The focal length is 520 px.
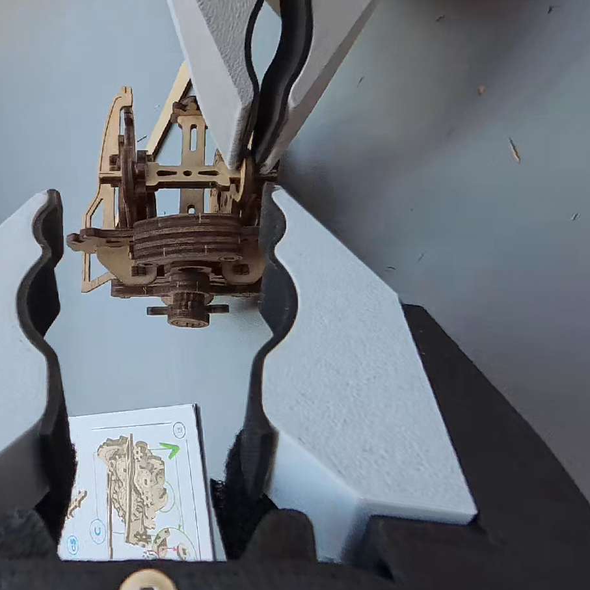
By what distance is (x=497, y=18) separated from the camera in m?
0.182

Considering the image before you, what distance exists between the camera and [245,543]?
202mm

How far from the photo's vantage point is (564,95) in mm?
174

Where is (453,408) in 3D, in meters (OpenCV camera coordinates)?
(0.020, 0.015, 0.083)

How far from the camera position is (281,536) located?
63 millimetres

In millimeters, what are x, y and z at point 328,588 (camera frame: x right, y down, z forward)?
(2, 28, 57)

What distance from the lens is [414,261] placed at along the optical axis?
18.7 cm

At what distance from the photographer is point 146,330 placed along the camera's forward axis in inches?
9.03

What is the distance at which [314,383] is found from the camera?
3.25 inches

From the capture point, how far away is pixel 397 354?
9.0 centimetres

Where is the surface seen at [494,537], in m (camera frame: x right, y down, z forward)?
(0.020, 0.026, 0.069)

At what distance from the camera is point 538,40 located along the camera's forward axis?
0.178 metres
